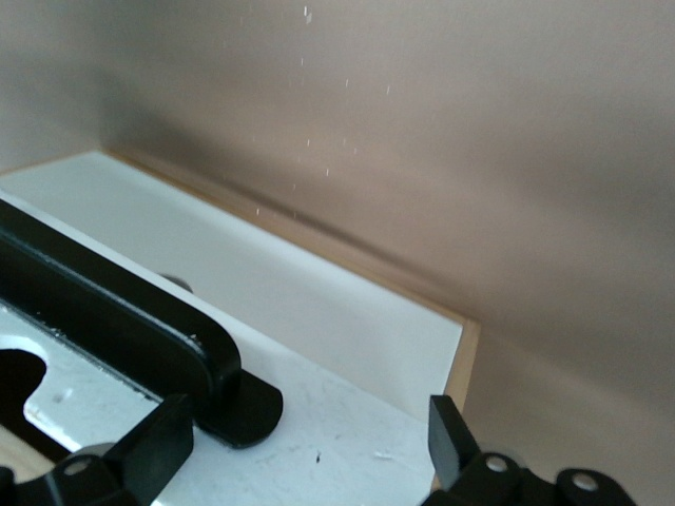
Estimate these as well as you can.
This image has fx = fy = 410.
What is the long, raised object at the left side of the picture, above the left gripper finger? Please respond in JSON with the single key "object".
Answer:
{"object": "black handle"}
Give the 3D distance separating point (285, 281) and the panel at (316, 315). I need it in centimetres.
Answer:
About 3 cm
Is the panel at (316, 315) at less than 20 cm from the camera?
Answer:
No
What distance is point (572, 129) from the camera at? I need it in centimetres.
Answer:
About 20 cm
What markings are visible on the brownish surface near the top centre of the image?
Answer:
Small, scattered white flecks
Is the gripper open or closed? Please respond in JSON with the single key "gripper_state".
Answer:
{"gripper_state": "open"}
